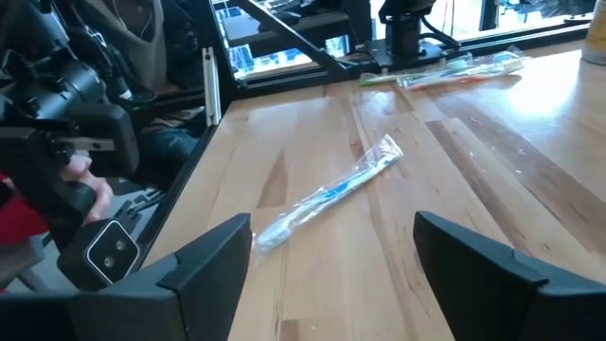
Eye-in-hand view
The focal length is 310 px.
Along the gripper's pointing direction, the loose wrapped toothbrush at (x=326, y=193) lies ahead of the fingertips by 180 mm.
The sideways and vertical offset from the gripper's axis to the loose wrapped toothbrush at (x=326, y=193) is 6 mm to the right and 73 mm down.
